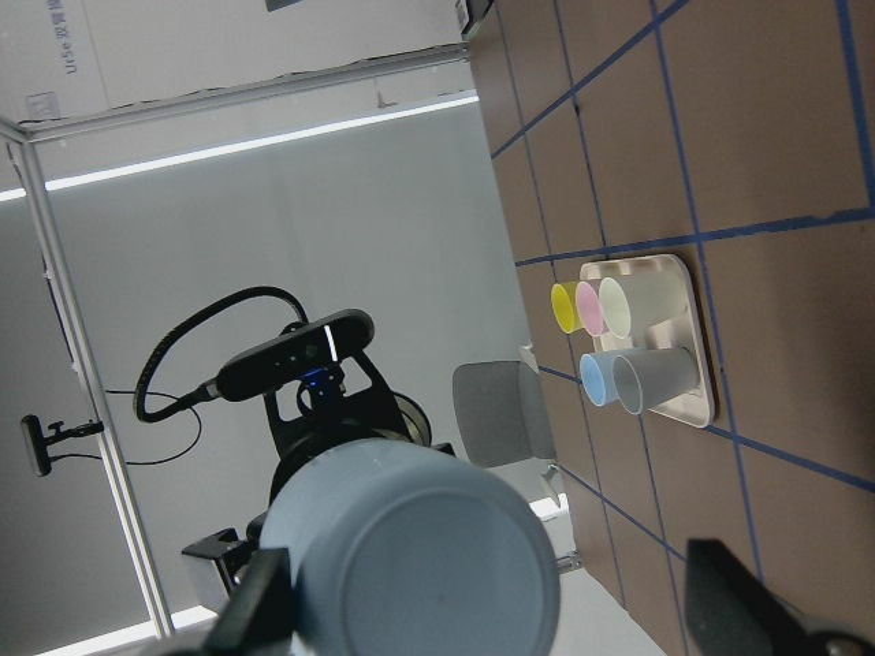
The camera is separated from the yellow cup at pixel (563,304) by 953 mm.
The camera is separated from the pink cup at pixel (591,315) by 858 mm.
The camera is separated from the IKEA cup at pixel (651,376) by 760 mm.
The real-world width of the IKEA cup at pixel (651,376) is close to 67 mm.
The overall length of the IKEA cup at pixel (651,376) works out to 102 mm.
